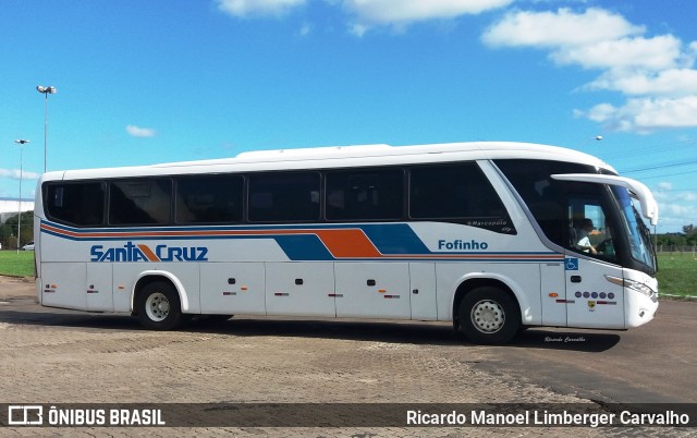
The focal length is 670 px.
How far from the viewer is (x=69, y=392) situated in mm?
7789

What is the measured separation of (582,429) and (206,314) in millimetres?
9171

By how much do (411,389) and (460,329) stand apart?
17.3 ft

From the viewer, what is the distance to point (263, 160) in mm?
13211

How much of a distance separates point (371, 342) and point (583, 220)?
4.25 m

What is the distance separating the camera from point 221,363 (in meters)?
9.92

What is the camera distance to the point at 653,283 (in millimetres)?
11273

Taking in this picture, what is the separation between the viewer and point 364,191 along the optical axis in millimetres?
12328

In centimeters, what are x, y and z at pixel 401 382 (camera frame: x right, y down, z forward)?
(66, 204, 841)

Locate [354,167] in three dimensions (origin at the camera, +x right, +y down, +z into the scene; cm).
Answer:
(11, -95, 1242)

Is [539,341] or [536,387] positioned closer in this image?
[536,387]

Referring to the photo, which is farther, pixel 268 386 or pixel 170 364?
pixel 170 364

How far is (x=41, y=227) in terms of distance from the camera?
48.7ft

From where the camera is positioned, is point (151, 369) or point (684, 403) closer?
point (684, 403)

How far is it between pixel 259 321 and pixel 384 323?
2963mm

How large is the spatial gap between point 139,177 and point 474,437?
10231 mm

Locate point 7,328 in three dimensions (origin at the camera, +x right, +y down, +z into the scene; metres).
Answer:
(-7.35, 2.36, 14.52)

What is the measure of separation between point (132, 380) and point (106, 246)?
6.40 m

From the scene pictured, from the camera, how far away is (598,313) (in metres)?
10.7

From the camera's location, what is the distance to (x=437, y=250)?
11.8m

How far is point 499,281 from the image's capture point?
37.5ft

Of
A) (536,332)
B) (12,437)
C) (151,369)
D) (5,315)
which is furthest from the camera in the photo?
(5,315)

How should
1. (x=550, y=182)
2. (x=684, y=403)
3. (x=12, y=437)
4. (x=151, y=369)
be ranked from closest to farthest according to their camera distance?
1. (x=12, y=437)
2. (x=684, y=403)
3. (x=151, y=369)
4. (x=550, y=182)
